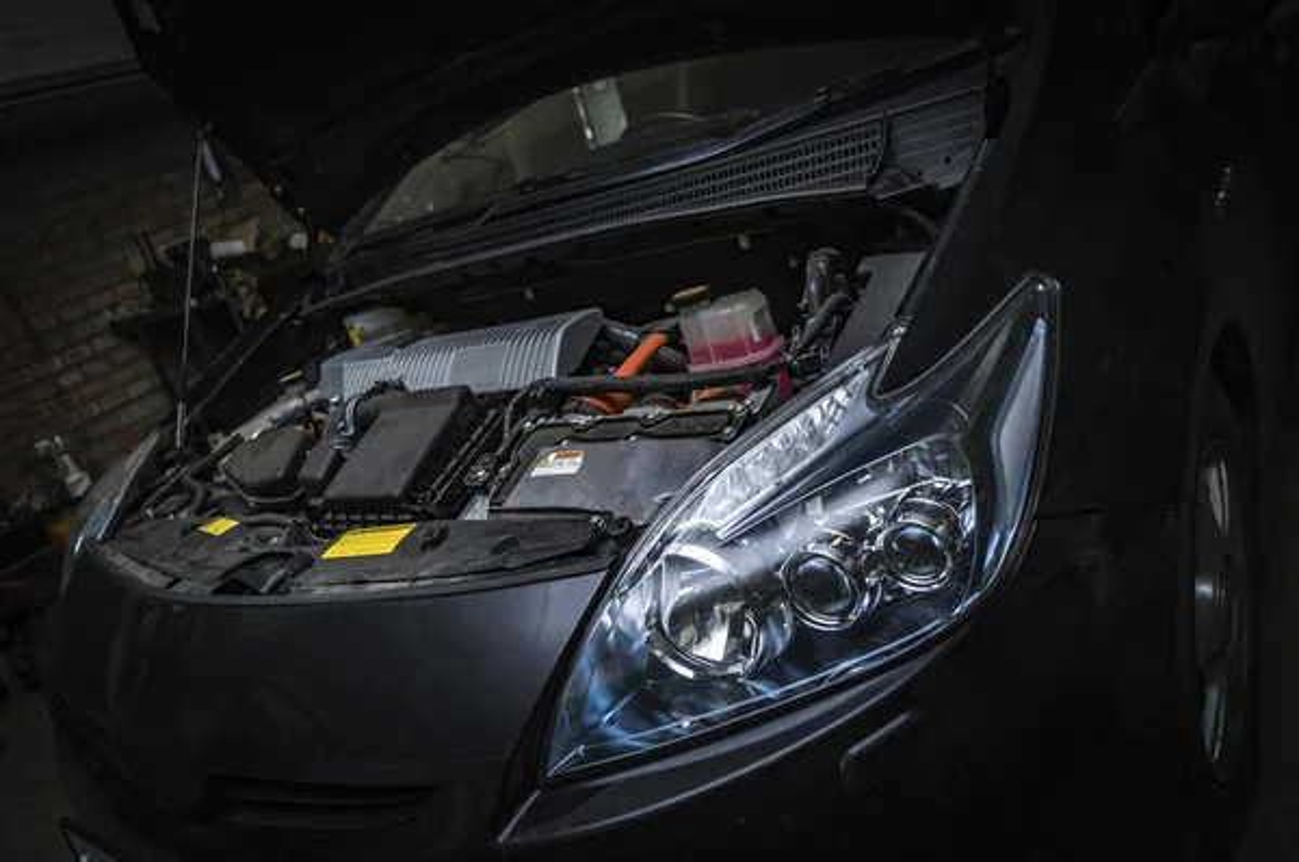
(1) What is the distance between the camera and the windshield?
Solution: 2.04 m
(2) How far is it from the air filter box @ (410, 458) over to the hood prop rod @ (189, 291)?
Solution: 0.84 m
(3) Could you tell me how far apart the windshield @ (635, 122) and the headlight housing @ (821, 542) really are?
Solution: 1.19 m
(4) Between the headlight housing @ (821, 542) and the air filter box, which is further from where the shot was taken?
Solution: the air filter box
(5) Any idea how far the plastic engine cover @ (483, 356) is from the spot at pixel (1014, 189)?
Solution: 0.96 m
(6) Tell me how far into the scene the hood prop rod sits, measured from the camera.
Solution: 2.09 m
